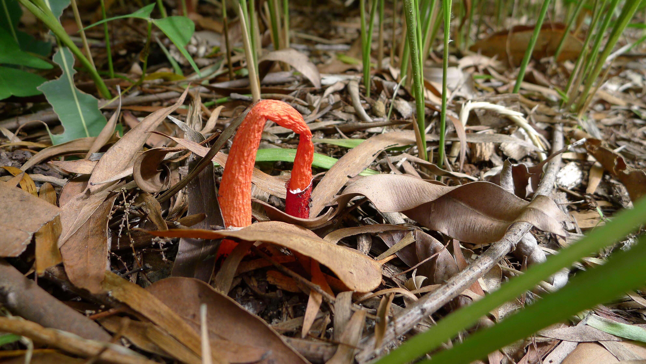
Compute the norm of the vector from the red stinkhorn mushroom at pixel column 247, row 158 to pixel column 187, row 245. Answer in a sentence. It's about 1.6 inches.
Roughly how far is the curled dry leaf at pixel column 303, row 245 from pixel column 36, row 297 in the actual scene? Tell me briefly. approx 3.7 inches
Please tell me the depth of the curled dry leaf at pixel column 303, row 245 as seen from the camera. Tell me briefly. About 6.2 inches.
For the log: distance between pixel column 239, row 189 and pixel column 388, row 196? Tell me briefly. Around 2.7 inches, point to point.
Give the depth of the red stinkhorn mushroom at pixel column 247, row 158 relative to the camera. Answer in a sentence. The camera is 6.3 inches from the red stinkhorn mushroom at pixel column 247, row 158.
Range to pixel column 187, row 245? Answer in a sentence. The depth is 6.5 inches.
